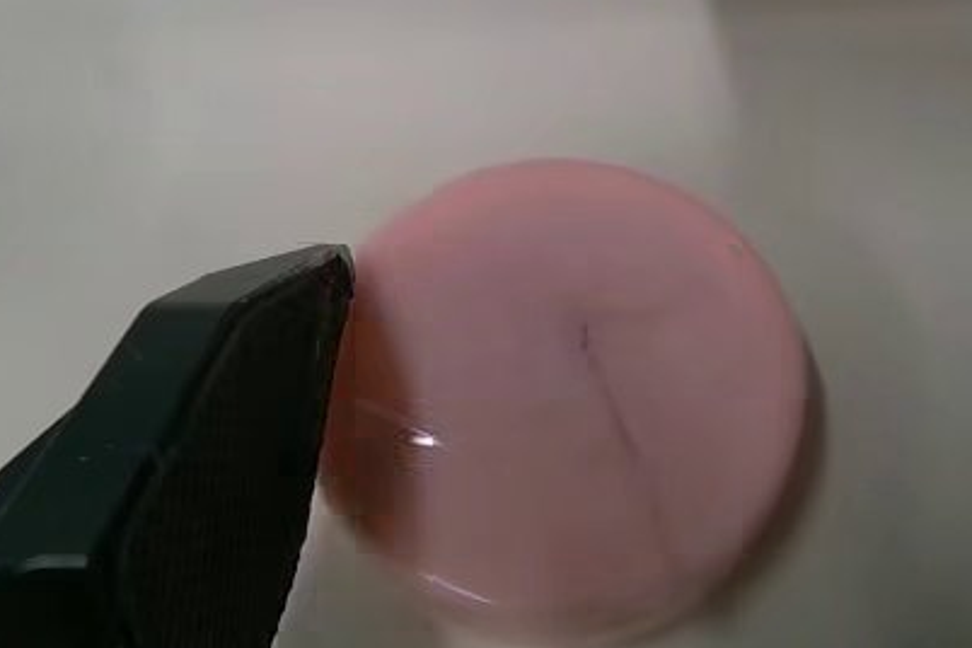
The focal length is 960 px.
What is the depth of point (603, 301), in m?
0.103
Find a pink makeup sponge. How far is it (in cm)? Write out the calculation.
Pixel: (569, 400)
Endpoints: (528, 642), (608, 168)
Span in the image = √((608 - 528)² + (642 - 168)²) = 481 px
True span ≈ 5.2 cm
Depth = focal length × true span / span in the image = 960 × 5.2 / 481 = 10.4 cm
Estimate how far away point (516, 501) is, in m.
0.093
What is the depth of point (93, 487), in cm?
5.8
